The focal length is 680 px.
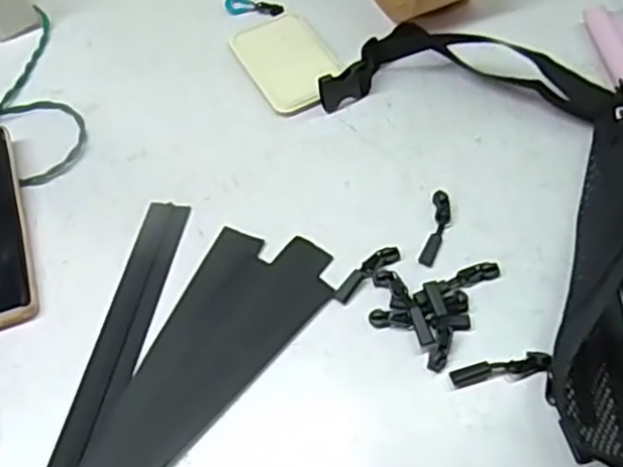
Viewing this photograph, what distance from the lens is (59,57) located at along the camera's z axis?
57.5 centimetres

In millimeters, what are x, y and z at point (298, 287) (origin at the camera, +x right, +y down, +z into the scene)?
(-9, 36, 444)

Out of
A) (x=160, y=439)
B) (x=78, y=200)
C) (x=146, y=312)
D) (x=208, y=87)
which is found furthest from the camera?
(x=208, y=87)

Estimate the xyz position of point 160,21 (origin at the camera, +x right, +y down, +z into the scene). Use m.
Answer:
(-0.138, -0.194, 0.606)

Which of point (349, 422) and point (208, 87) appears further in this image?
point (208, 87)

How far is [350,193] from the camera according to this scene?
1.592 ft

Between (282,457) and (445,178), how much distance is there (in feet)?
0.727

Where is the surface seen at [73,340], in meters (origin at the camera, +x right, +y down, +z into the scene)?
(-0.153, 0.069, 0.431)

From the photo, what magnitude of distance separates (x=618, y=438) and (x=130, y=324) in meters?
0.296

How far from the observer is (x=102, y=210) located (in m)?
0.487

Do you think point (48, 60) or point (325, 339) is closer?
point (325, 339)

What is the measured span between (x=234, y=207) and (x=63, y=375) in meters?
0.159

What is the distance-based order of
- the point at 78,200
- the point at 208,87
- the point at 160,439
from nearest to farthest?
the point at 160,439, the point at 78,200, the point at 208,87

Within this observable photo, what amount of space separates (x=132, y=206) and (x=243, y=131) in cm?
10.3

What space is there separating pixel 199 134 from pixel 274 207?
9.4 cm

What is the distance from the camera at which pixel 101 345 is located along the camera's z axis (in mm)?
428

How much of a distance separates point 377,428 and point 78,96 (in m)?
0.360

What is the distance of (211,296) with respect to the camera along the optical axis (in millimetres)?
443

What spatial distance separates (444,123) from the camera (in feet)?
1.674

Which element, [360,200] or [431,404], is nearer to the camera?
[431,404]

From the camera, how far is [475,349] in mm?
414

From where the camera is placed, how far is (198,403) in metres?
0.407

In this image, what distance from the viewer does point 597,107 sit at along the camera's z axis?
48.2cm
